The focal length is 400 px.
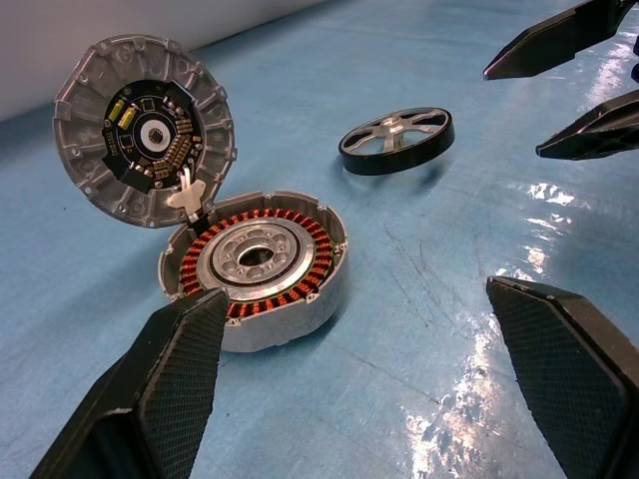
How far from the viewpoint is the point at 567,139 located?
178mm

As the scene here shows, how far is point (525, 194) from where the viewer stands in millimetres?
254

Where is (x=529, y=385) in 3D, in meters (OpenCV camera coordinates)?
(0.047, 0.032, 0.087)

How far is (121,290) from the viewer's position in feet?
0.729

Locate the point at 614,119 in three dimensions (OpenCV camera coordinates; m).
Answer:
(0.130, -0.055, 0.172)

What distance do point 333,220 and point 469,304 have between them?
0.080 m

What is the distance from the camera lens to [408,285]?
207 mm

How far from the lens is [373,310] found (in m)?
0.197

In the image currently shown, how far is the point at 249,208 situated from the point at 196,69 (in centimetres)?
7.7

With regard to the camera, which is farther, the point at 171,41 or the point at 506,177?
the point at 506,177

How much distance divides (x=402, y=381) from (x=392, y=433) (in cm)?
2.3

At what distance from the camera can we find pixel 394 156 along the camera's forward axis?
0.258m

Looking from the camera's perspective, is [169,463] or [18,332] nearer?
[169,463]

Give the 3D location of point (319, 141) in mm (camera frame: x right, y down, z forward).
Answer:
(0, -86, 328)

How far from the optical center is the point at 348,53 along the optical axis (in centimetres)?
47.8

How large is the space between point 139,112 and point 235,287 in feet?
0.315

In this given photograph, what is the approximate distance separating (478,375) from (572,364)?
0.349ft

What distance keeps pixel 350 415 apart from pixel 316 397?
0.054 ft

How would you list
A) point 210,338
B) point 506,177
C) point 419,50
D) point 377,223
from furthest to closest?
point 419,50, point 506,177, point 377,223, point 210,338

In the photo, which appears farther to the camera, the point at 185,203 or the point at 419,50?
the point at 419,50

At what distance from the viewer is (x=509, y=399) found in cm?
16.0

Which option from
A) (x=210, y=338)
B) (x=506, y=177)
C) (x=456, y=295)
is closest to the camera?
(x=210, y=338)

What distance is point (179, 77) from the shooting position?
0.638 feet
